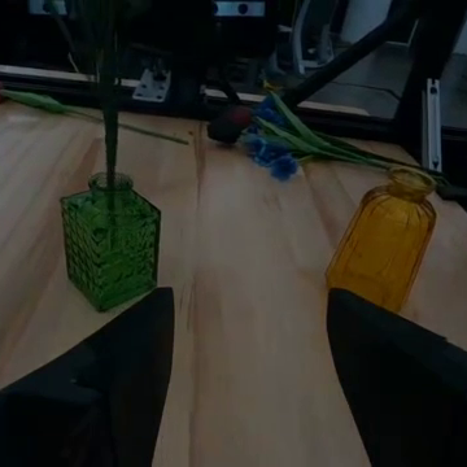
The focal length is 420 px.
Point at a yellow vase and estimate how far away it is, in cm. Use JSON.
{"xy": [376, 260], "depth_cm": 31.5}
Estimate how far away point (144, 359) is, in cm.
7.5
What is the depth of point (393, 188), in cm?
30.1
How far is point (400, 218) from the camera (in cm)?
29.9
